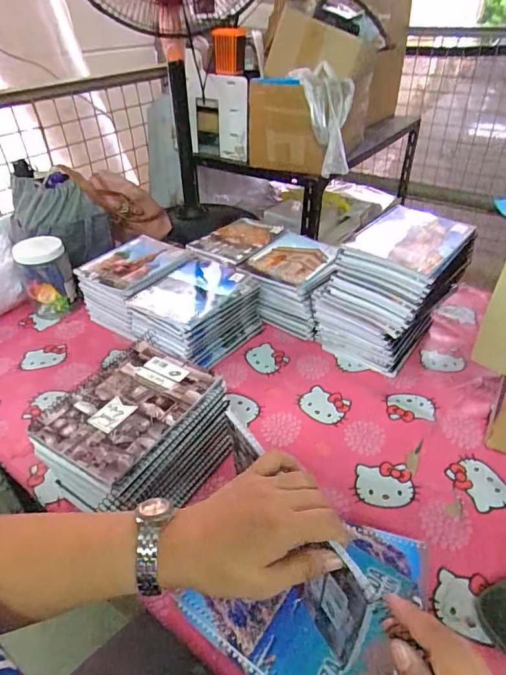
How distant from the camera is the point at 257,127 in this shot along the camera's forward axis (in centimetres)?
118.1

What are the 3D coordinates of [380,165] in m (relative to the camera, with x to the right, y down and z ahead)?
(0.537, -0.722, 1.843)

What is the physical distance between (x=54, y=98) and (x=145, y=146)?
0.303 meters

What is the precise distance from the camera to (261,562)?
0.974 feet

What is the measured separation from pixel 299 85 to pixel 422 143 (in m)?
0.924

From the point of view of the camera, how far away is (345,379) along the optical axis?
2.579 ft

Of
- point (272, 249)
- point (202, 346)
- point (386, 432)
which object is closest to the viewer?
point (386, 432)

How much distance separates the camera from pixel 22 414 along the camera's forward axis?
732 millimetres

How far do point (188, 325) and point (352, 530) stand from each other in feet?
1.331

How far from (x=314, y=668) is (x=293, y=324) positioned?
22.78 inches

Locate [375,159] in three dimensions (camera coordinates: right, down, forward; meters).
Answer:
(0.513, -0.743, 1.834)

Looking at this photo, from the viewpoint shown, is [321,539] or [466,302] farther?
[466,302]

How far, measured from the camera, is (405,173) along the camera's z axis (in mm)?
1860

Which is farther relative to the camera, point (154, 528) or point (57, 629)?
point (57, 629)

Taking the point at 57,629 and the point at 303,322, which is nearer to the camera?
the point at 57,629

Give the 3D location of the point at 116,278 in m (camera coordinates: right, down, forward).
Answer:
(-0.275, -0.118, 0.882)

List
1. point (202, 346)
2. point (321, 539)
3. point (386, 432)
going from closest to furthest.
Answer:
point (321, 539) → point (386, 432) → point (202, 346)

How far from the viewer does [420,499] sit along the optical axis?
0.592m

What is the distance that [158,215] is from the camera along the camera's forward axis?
1.105 m

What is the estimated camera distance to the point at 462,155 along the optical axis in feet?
5.527

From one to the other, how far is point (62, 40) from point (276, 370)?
4.938ft

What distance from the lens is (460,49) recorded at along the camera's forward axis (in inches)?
59.02

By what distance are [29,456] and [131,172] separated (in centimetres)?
93.9
